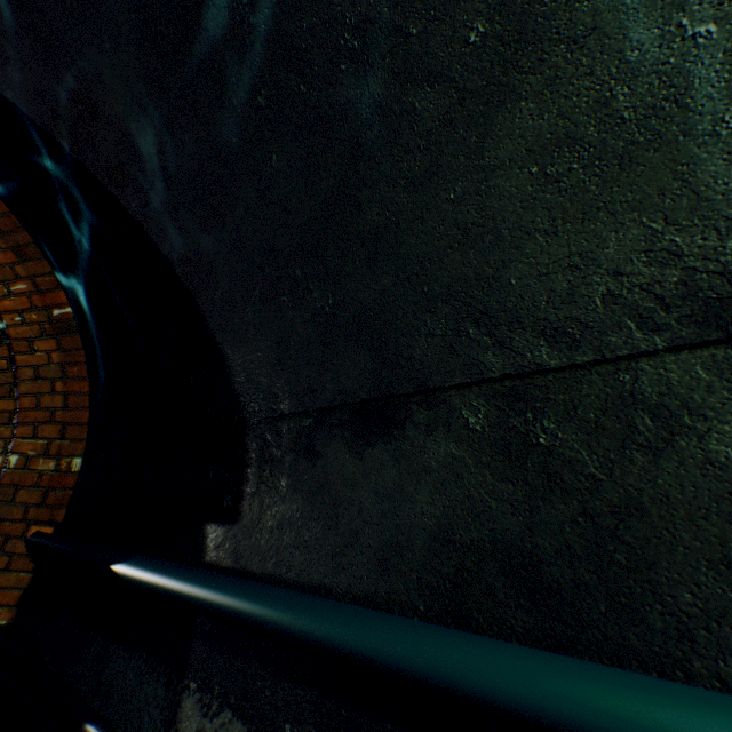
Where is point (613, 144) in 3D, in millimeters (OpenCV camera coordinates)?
(573, -513, 848)

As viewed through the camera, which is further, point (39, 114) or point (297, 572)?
point (39, 114)

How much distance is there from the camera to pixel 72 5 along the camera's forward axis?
1577 mm

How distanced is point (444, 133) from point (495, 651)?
1.28 m

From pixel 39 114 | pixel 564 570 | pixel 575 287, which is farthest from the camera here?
pixel 39 114

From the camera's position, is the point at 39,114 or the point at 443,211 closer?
the point at 443,211

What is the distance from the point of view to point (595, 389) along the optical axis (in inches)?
31.8

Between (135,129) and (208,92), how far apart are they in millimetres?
546

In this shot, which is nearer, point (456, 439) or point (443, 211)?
point (456, 439)

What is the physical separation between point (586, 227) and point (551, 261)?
0.10 m

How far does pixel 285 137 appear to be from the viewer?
140 centimetres

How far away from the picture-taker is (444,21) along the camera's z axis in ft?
3.36

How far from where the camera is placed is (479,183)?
103cm

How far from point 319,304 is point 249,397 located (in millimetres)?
534

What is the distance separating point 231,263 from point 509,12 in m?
1.32

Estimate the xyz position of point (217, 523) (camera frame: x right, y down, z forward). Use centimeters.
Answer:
(-60, 64, 148)

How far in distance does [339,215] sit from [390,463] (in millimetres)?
884

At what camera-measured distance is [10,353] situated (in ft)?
8.43

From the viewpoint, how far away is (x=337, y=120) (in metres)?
1.27

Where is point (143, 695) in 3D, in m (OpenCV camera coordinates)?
(-0.82, 1.21, 1.35)

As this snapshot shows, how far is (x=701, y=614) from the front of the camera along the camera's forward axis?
61 cm

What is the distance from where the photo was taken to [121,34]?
157 cm

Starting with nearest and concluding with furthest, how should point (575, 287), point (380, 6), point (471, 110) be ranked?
point (575, 287), point (471, 110), point (380, 6)
